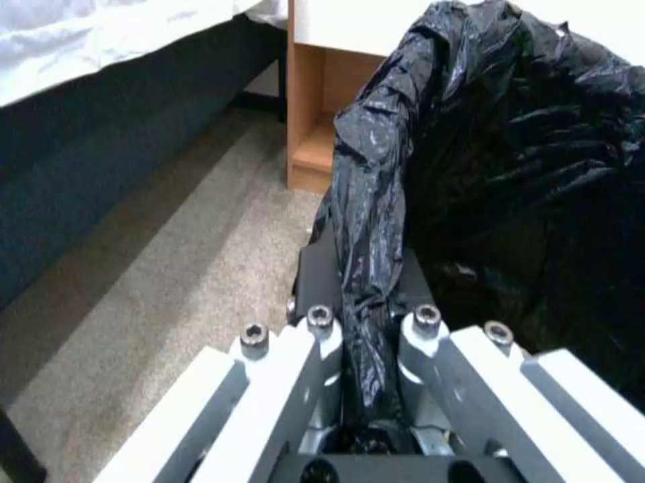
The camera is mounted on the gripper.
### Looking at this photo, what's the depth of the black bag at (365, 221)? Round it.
~11 cm

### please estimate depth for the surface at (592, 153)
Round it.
~17 cm

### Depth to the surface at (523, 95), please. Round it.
~16 cm

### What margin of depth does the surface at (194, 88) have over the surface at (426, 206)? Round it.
~38 cm

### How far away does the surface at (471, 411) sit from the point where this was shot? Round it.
~7 cm

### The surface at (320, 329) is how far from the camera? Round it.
~9 cm

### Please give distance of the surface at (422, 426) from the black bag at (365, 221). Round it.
~5 cm

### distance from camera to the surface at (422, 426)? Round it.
~9 cm

